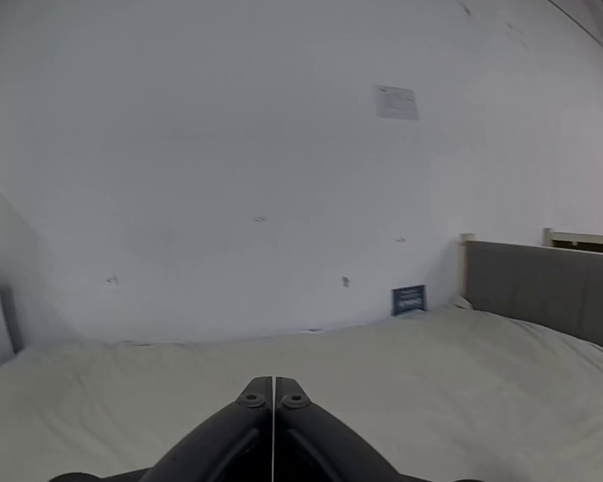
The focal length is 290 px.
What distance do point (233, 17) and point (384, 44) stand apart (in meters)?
0.739

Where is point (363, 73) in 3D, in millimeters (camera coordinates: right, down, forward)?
(300, -777, 1192)

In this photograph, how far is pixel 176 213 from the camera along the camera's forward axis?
3.505 ft

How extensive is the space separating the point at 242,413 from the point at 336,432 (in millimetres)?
29

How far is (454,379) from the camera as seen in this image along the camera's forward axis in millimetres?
647

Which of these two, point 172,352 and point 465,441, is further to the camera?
point 172,352

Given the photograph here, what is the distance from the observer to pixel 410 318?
1.153 meters

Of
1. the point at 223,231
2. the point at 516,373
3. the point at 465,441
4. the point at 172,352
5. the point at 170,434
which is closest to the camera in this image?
the point at 465,441

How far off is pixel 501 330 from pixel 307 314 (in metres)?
0.771

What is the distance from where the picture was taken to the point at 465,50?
4.290 feet

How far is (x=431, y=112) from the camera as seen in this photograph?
1.267m

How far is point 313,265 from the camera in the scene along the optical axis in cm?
118.0

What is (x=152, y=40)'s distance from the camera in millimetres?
994

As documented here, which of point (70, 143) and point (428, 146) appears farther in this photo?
point (428, 146)

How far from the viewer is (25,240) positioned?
0.926 meters

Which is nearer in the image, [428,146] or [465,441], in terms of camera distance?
[465,441]

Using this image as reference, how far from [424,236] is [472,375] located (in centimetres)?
74.9

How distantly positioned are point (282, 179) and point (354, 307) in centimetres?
62.1

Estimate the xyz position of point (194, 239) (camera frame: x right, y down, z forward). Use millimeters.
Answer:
(-420, -7, 1085)

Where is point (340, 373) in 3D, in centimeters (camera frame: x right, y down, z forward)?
(11.6, 37.4, 76.0)

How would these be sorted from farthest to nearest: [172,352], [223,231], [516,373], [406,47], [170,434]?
1. [406,47]
2. [223,231]
3. [172,352]
4. [516,373]
5. [170,434]

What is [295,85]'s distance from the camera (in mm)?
1135

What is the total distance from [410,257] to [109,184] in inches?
53.03
